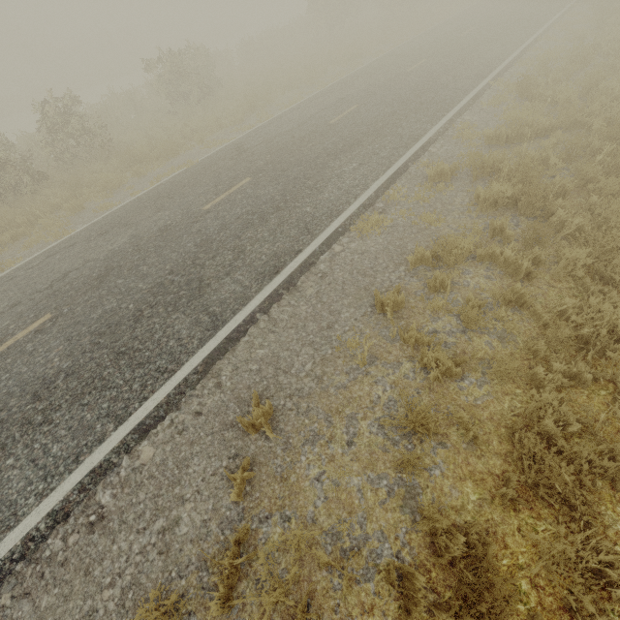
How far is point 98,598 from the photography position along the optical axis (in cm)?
312

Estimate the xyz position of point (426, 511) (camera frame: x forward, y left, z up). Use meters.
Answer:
(3.00, -1.13, -1.94)

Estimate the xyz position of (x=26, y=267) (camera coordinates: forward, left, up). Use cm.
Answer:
(802, 733, 109)

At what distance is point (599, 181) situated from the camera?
6.01 m

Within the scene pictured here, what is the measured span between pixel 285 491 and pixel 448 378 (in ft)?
7.88

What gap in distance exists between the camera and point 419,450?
3.47 metres

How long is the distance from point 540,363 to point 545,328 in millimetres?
810

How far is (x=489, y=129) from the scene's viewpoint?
8.61m

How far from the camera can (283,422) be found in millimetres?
3986

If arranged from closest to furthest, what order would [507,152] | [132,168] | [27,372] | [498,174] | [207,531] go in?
[207,531]
[27,372]
[498,174]
[507,152]
[132,168]

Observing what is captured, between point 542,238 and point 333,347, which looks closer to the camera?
point 333,347

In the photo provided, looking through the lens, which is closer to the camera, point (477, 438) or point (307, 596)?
point (307, 596)

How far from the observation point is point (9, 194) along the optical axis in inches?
533

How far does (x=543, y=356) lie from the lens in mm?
4008

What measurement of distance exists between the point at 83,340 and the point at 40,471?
2.19 m

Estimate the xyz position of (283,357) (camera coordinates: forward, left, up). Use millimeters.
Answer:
(4684, 402, -724)

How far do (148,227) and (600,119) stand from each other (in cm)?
1122

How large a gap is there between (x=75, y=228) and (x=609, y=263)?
42.5 ft

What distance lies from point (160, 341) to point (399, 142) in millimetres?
8060

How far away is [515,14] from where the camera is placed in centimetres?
1716

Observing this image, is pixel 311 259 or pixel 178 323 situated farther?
pixel 311 259

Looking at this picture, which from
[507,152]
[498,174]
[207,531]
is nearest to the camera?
[207,531]
